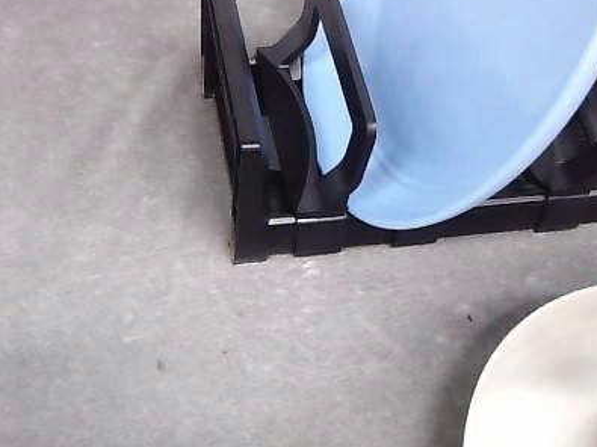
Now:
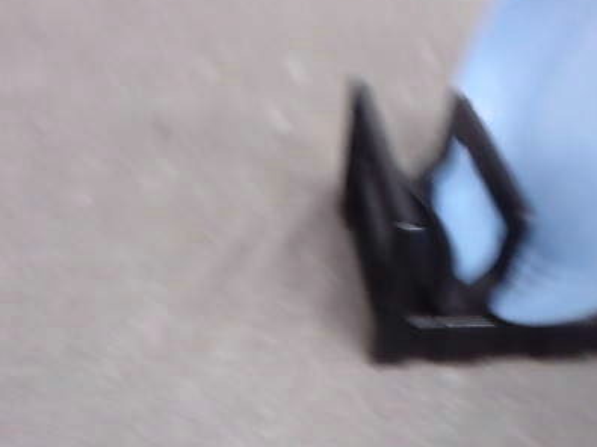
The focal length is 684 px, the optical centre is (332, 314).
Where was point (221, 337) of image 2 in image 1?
[79, 238]
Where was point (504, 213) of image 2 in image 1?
[352, 117]
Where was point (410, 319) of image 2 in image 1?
[265, 220]
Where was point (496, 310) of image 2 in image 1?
[348, 205]
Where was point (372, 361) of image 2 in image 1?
[232, 257]
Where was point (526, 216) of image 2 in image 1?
[370, 125]
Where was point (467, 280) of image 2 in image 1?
[325, 170]
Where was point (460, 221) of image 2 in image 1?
[322, 99]
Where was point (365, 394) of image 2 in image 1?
[224, 292]
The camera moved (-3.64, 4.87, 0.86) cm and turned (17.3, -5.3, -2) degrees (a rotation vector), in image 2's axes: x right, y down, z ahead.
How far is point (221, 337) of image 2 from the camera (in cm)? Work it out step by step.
In image 1: (79, 238)
Lens distortion: small
Corrected for the turn = (79, 238) rotated by (-17.3, 5.3, 2) degrees = (146, 438)
Disparity in y = 438 - 337 = 101 px
Pixels from centre = 438 - 314 = 124 px
Depth = (focal length * move down - pixels from centre * move ahead) / disparity = (684 * 4.87 - 124 * 0.86) / 101 = (3331.08 - 106.64) / 101 = 3224.44 / 101 = 31.9 cm
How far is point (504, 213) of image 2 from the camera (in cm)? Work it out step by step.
In image 1: (352, 117)
Lens distortion: small
Corrected for the turn = (352, 117) rotated by (-17.3, 5.3, 2) degrees = (417, 330)
Disparity in y = 330 - 213 = 117 px
Pixels from centre = 330 - 314 = 16 px
Depth = (focal length * move down - pixels from centre * move ahead) / disparity = (684 * 4.87 - 16 * 0.86) / 117 = (3331.08 - 13.76) / 117 = 3317.32 / 117 = 28.4 cm
